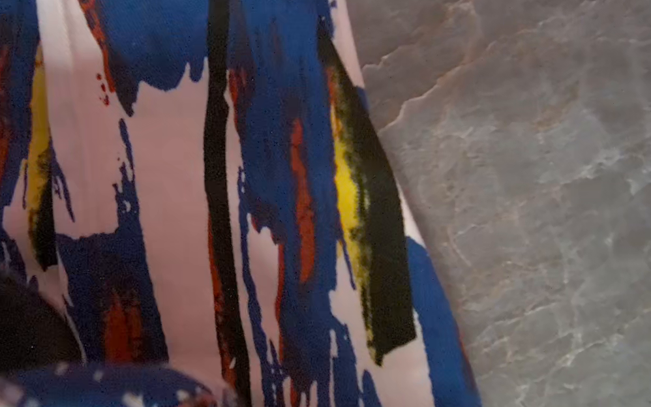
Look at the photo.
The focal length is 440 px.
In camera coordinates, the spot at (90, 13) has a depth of 15.7 centimeters.
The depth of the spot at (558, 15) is 20.9 centimeters.
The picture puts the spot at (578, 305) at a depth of 21.7 centimeters.
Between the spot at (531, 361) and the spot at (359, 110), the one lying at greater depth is the spot at (531, 361).
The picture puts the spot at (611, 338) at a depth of 22.0 centimeters.
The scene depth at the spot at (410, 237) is 19.3 centimeters.
